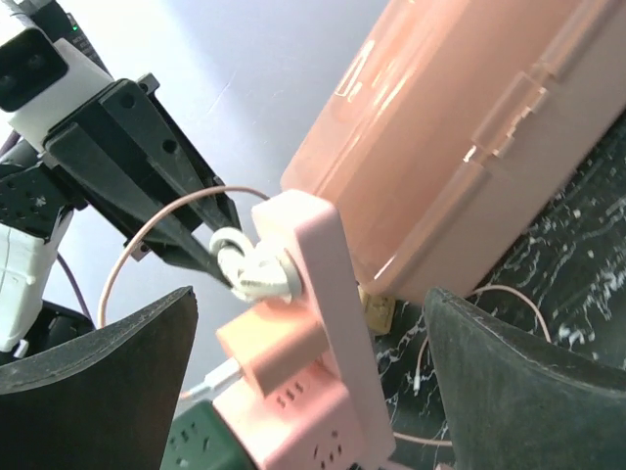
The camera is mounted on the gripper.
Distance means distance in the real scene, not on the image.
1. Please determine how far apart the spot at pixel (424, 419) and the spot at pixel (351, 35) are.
69.1 centimetres
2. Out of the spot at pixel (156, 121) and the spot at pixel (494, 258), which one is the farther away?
The spot at pixel (494, 258)
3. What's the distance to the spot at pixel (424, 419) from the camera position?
44.9 centimetres
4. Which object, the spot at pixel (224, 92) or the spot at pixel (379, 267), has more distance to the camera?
The spot at pixel (224, 92)
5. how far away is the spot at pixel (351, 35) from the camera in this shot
81.9 centimetres
